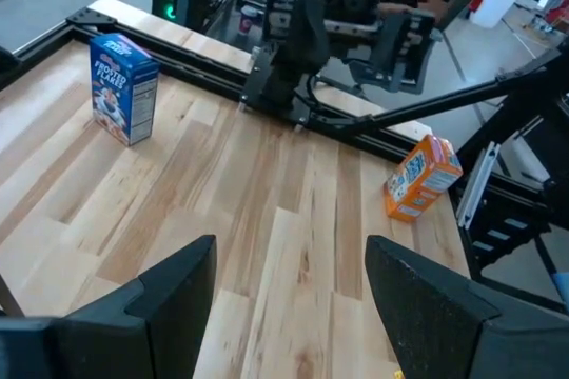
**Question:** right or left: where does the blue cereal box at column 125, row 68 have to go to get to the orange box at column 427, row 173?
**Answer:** right

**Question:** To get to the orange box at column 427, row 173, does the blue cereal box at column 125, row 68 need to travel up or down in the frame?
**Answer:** down

